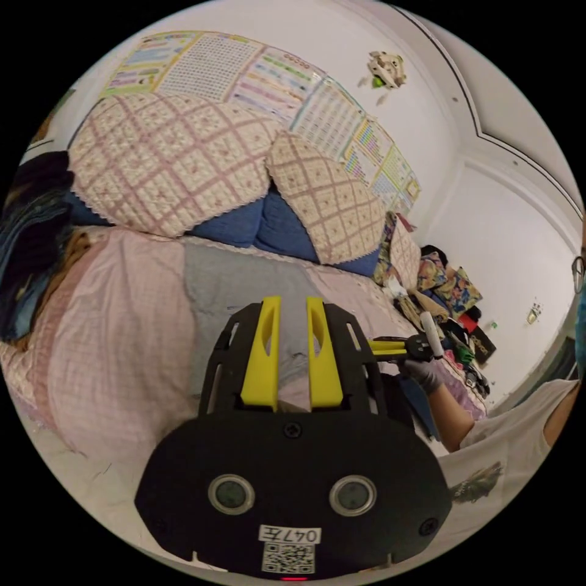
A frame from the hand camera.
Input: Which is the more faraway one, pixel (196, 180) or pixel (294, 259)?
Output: Pixel (294, 259)
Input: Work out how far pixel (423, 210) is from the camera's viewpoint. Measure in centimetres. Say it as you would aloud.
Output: Two hundred thirty-seven centimetres
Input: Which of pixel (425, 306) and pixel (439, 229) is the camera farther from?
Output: Pixel (439, 229)
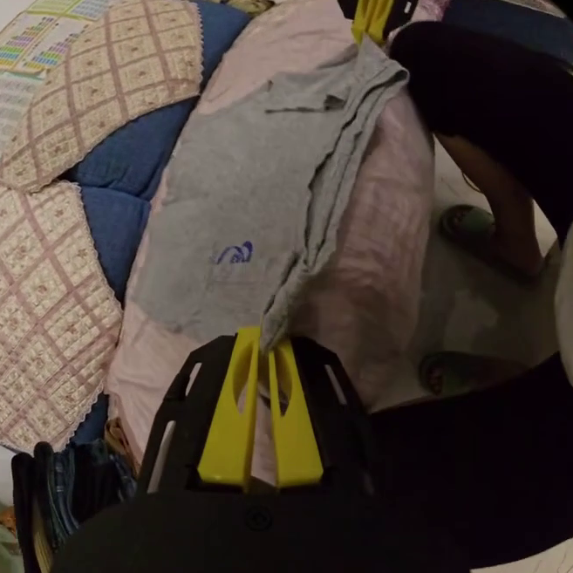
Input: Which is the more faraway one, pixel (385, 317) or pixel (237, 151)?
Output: Pixel (237, 151)
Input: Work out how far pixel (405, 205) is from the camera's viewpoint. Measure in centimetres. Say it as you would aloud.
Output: Thirty-eight centimetres
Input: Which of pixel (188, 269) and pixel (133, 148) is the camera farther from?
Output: Pixel (133, 148)
